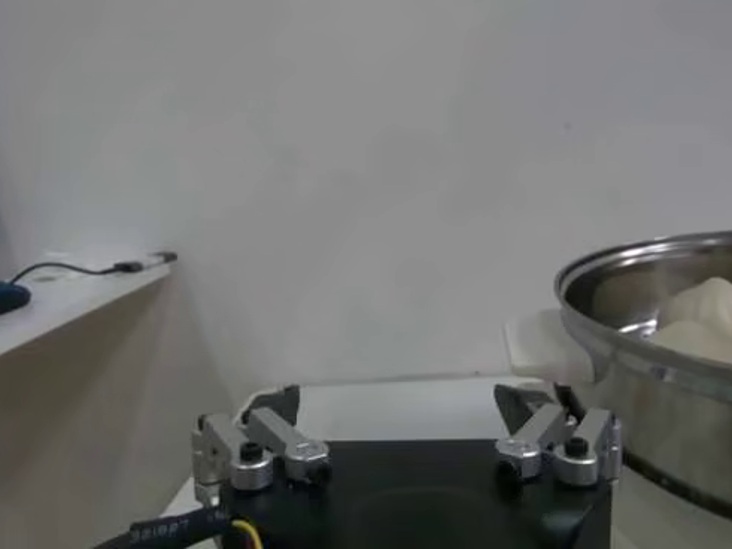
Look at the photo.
does the steamer at (x=696, y=381) exceed 40 cm in distance from the camera
no
does the spot at pixel (x=535, y=206) exceed 40 cm in distance from the camera
yes
does the spot at pixel (x=224, y=397) exceed 100 cm in distance from the camera
no
does the spot at pixel (x=306, y=381) exceed 40 cm in distance from the camera
yes
does the spot at pixel (x=222, y=320) exceed 50 cm in distance from the camera
yes
does the spot at pixel (x=175, y=32) exceed 85 cm in distance from the camera
no
How far into the scene is the spot at pixel (x=117, y=373), counting from the camera in cm? Number only.
79.2
What depth would a depth sensor at the camera report for the spot at pixel (x=352, y=428) in cm? Number only.
59.8
